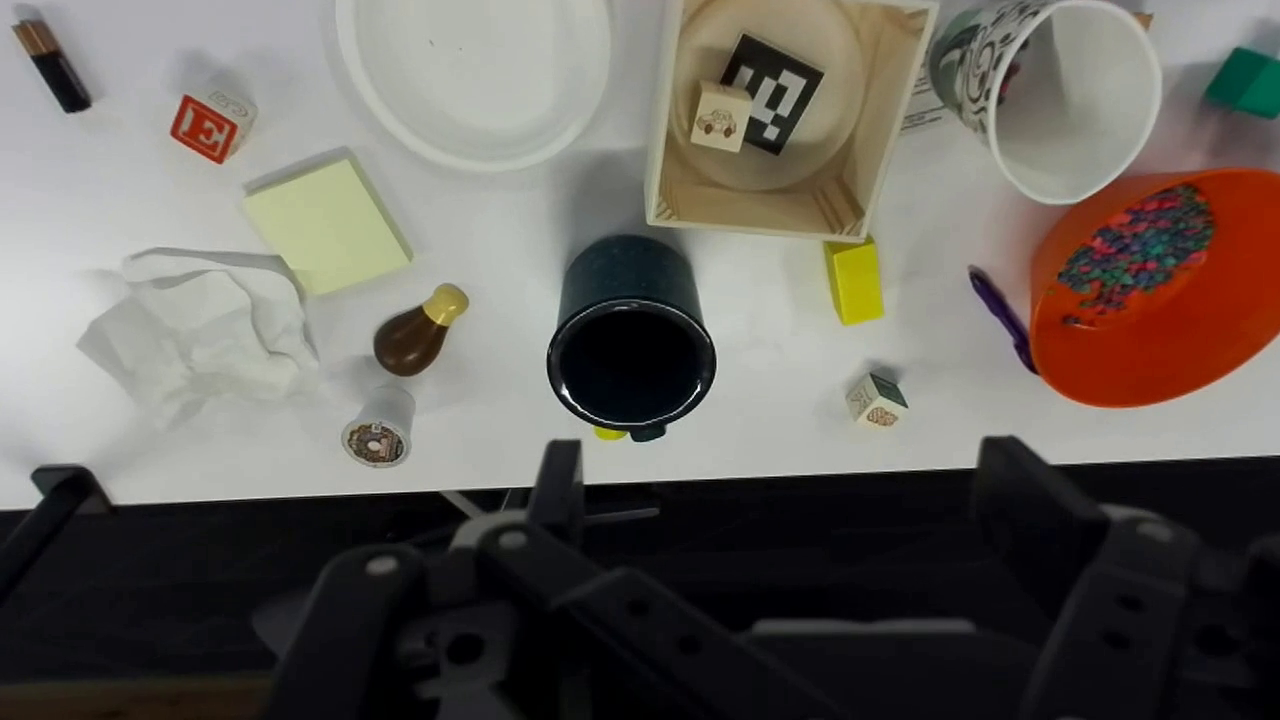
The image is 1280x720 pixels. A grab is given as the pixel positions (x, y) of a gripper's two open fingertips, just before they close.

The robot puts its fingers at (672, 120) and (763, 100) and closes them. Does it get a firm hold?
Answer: No

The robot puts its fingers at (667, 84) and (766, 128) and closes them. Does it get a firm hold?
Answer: No

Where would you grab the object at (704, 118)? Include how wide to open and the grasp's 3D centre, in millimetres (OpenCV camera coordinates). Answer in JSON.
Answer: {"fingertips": [[702, 156], [735, 60]], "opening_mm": 58, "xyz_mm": [43, -151, 434]}

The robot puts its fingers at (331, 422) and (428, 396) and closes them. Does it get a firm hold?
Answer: Yes

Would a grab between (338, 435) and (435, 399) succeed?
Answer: Yes

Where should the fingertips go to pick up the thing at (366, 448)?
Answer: [[340, 404], [429, 432]]

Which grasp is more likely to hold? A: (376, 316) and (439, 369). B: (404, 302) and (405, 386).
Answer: A

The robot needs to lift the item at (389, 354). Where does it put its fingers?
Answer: [[383, 310], [451, 360]]

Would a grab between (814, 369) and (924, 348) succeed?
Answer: No

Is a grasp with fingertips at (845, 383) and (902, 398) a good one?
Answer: Yes

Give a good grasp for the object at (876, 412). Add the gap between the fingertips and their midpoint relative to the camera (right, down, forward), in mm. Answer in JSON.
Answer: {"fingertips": [[835, 407], [909, 378]], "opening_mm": 60, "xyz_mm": [178, 22, 577]}

